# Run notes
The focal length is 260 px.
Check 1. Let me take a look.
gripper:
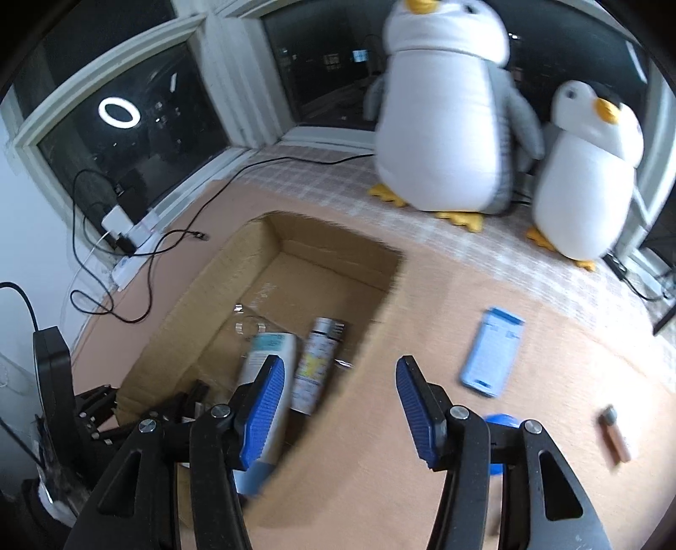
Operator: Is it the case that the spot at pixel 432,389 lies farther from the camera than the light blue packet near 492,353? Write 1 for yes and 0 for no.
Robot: 0
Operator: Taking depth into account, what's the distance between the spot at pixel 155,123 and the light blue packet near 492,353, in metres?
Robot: 0.64 metres
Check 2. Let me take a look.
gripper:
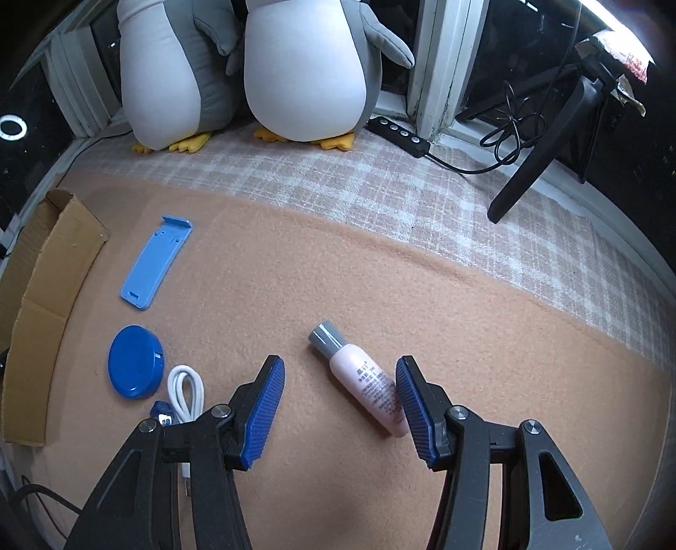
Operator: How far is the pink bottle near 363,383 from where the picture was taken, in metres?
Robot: 0.12 metres
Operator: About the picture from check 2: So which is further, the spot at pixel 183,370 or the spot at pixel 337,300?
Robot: the spot at pixel 337,300
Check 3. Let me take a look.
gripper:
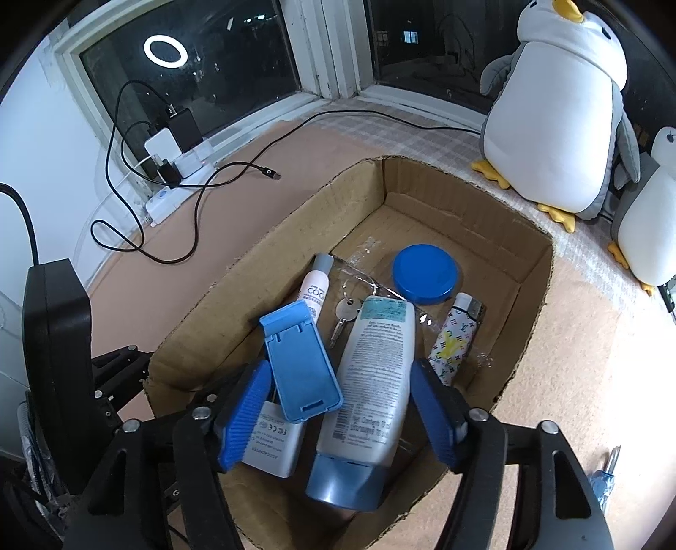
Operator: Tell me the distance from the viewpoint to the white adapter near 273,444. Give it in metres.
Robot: 0.13 metres
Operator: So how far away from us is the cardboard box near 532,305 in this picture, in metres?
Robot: 0.13 metres
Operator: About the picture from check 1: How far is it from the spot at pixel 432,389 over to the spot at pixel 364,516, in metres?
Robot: 0.14 metres
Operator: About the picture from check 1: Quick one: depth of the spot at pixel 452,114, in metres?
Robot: 0.19 metres
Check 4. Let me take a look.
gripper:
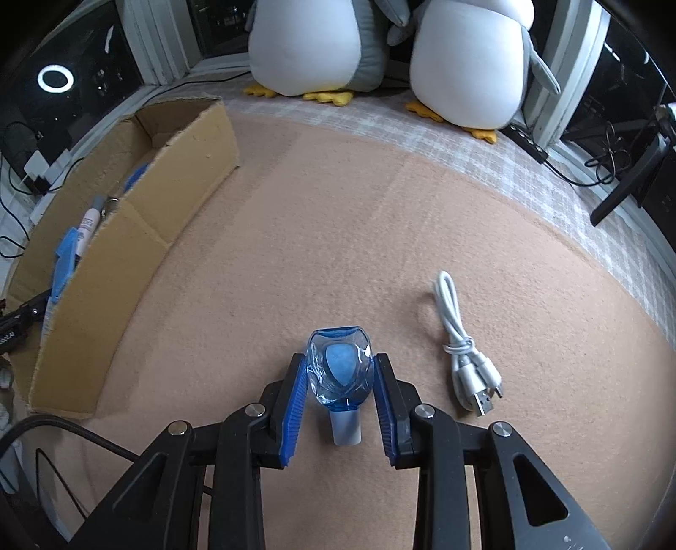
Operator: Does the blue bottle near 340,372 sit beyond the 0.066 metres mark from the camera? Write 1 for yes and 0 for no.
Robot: 1
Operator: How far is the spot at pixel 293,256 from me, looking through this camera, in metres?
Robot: 0.15 metres
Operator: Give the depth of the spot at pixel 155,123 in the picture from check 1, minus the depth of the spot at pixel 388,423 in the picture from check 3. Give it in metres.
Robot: 0.21 metres
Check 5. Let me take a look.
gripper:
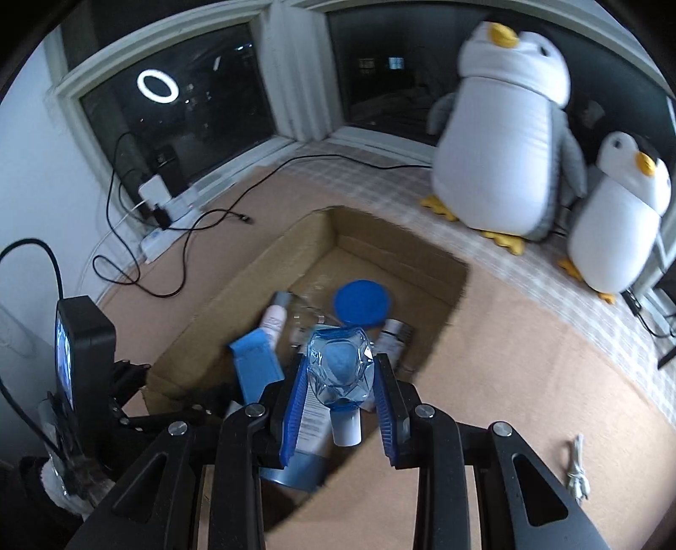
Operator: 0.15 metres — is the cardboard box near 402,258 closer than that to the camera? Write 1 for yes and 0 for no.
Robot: 0
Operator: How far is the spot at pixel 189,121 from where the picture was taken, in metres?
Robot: 0.36 metres
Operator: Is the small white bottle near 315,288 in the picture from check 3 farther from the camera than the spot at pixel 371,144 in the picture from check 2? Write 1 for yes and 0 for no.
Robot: 0
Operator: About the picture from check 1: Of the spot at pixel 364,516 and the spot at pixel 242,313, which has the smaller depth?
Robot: the spot at pixel 364,516
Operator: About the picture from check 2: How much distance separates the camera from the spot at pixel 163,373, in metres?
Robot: 0.13 metres
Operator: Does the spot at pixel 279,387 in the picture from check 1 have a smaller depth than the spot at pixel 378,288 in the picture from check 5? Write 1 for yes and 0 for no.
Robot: 1
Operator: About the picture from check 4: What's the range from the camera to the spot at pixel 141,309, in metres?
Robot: 0.14 metres
